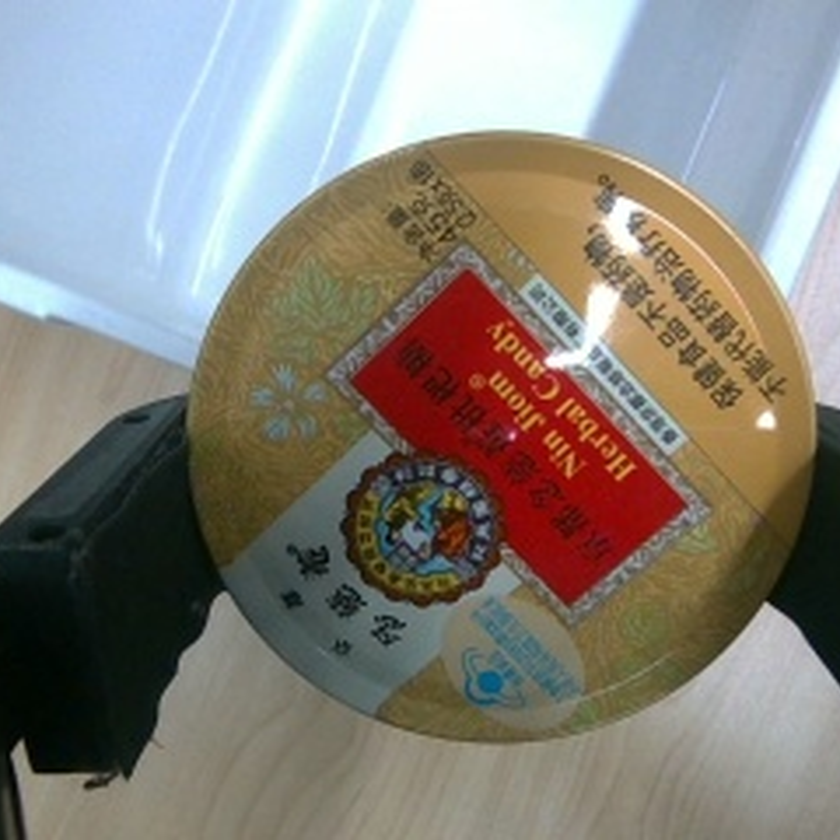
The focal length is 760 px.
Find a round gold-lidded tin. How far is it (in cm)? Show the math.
Position in the image: (502, 393)
Endpoints: (284, 655), (719, 219)
Span in pixels = √((719 - 284)² + (655 - 219)²) = 616 px
Physical span ≈ 6.8 cm
Depth = focal length · physical span / span in pixels = 760 · 6.8 / 616 = 8.4 cm
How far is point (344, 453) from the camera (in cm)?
8.3
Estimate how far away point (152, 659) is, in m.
0.077
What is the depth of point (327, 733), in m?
0.264
